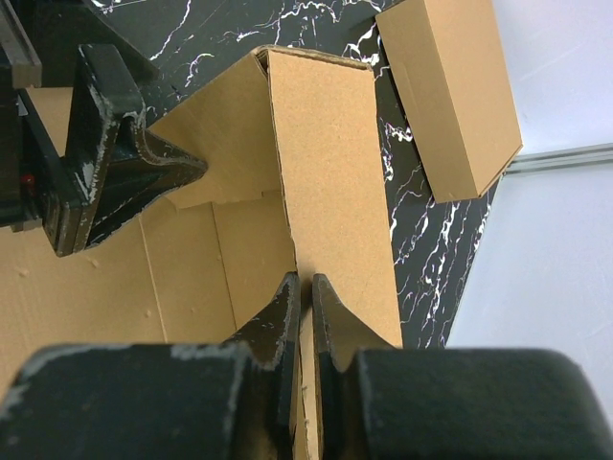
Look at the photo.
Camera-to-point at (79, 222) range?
roughly 136 millimeters

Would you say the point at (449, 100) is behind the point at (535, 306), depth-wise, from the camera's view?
no

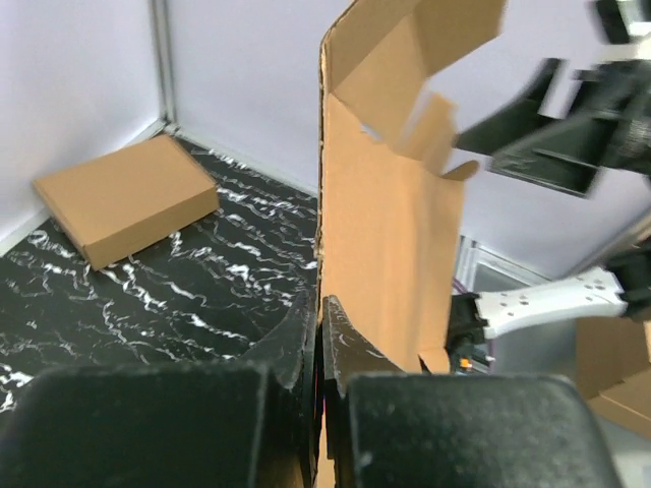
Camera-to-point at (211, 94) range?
roughly 891 millimeters

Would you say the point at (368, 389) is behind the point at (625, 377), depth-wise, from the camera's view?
no

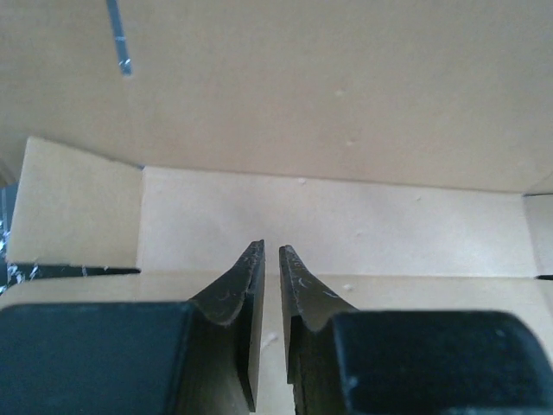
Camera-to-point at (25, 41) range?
roughly 123 millimeters

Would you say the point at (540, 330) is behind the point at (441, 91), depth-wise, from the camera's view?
yes

